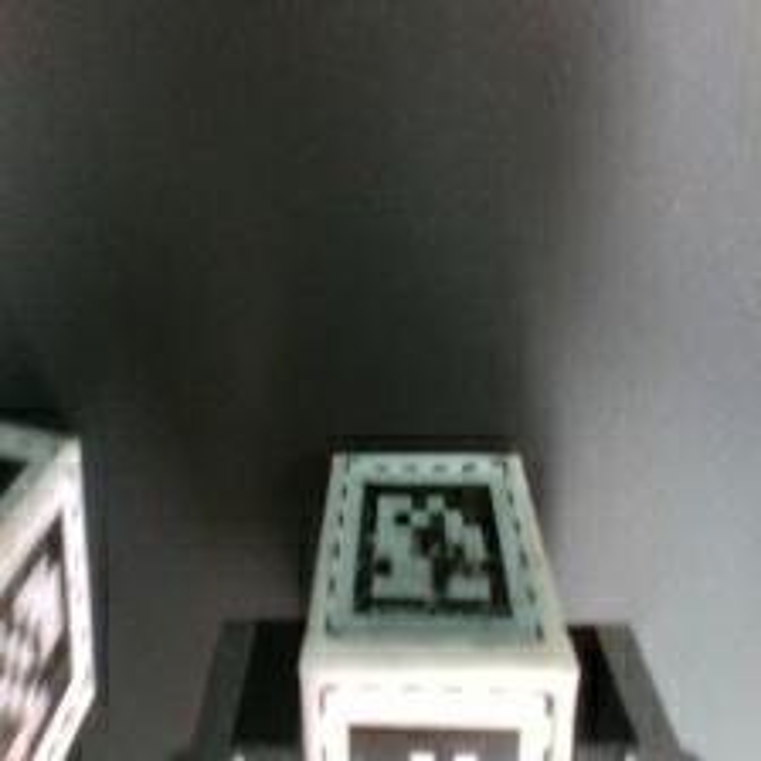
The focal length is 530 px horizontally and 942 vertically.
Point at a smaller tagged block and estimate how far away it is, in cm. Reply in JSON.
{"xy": [436, 633], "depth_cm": 6.1}
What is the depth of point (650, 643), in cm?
9.8
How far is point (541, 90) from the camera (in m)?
0.080
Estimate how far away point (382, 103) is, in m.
0.081
